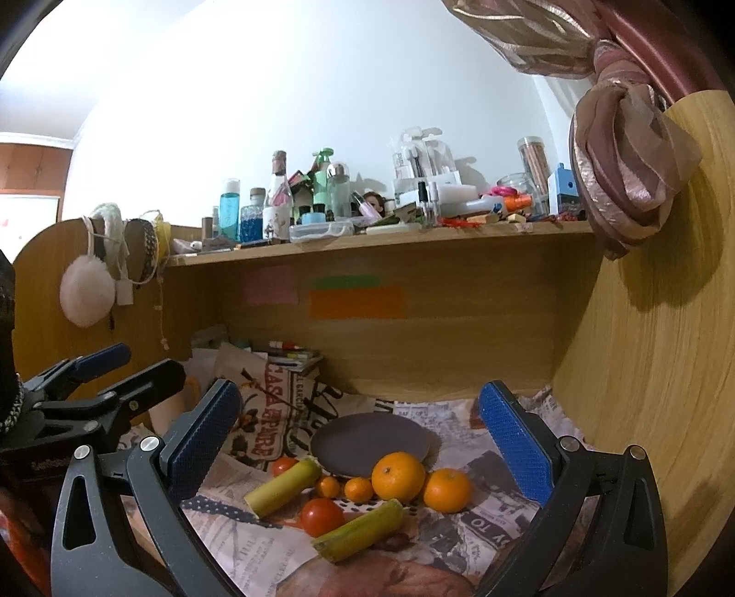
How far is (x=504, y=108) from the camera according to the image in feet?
1.497

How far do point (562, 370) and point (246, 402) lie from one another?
62.9 cm

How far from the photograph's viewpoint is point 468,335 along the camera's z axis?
1.754 feet

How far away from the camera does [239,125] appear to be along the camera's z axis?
0.639 metres

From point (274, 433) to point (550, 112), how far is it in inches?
34.68

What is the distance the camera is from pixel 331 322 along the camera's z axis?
0.615 metres

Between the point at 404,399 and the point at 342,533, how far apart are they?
0.387 m

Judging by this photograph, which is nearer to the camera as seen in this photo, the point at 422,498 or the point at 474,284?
the point at 422,498

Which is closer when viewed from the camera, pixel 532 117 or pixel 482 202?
pixel 482 202

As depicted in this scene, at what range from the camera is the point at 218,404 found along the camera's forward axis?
85mm

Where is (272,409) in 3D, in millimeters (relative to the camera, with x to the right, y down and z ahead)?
(-176, 210, 522)

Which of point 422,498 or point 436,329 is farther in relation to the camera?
point 436,329

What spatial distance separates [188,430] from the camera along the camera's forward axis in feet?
0.227

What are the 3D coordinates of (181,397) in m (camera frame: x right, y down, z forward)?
(-0.350, 0.181, 0.454)

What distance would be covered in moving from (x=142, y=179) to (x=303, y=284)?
875mm

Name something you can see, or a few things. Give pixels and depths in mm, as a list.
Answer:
- dark round plate [371,442]: 449 mm

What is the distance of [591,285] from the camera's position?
1.046 ft

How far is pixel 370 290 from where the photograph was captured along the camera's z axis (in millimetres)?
582
